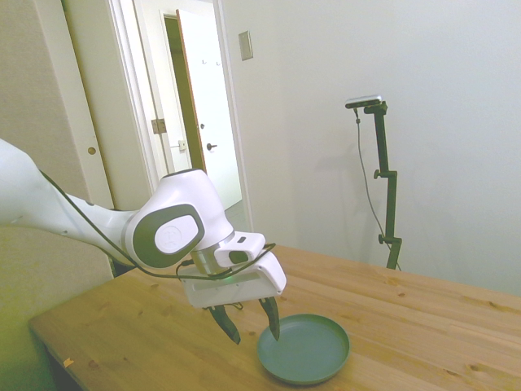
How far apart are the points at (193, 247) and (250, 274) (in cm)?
11.7
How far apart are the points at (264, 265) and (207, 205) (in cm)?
13.4
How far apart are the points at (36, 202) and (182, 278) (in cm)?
27.7
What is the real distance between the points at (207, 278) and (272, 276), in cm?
12.8
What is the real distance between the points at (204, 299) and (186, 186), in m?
0.23
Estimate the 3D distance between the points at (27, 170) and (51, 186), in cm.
8.6
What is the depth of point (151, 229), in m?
0.45
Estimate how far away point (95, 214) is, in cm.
51.7
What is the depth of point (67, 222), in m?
0.48
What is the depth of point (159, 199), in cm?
48.9
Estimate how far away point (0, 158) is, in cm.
35.0
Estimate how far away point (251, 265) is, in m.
0.53
